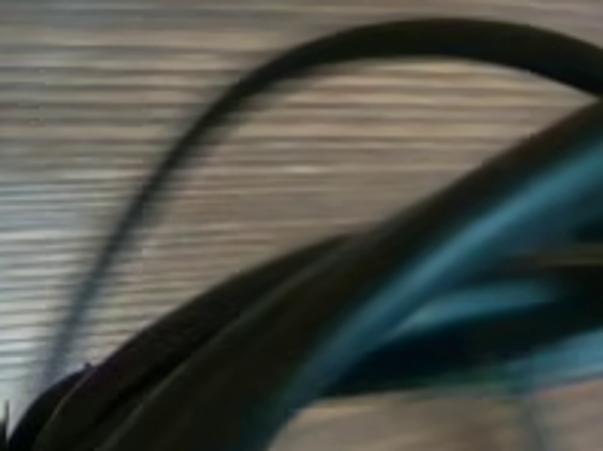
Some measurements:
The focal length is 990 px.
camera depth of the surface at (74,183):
207 millimeters.
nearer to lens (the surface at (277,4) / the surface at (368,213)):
The surface at (277,4).
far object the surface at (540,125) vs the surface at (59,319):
The surface at (540,125).
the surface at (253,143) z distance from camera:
228 millimeters.
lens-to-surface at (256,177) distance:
231 millimeters.
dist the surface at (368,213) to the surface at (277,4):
60 millimeters.
